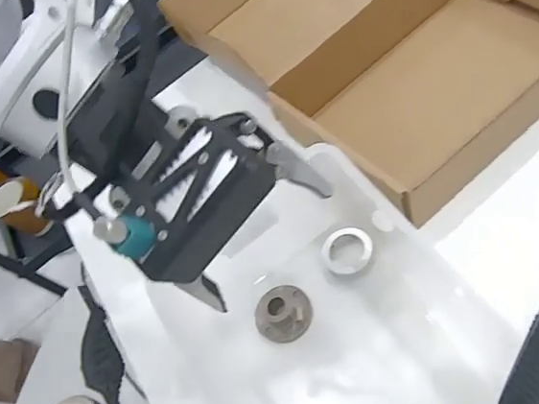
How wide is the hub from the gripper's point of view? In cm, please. 5.4
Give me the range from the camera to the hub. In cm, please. 41.3
